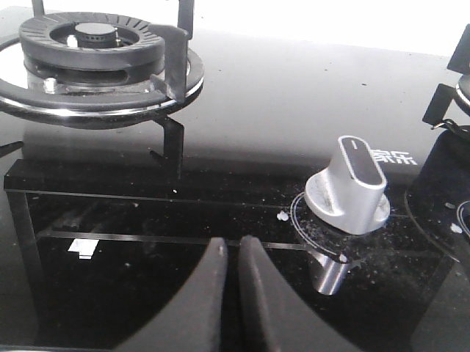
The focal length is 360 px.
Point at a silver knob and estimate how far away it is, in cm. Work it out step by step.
Location: (345, 194)
Opposite edges: (329, 224), (375, 161)
Apparent span = √((375 − 329)² + (224 − 161)²) = 78 px
Physical span ≈ 3.7 cm
Distance from the camera = focal length × physical span ÷ apparent span = 360 × 3.7 ÷ 78 = 17.1 cm
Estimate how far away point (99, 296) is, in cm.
14.4
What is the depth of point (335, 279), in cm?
16.4
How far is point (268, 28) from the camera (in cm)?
56.6
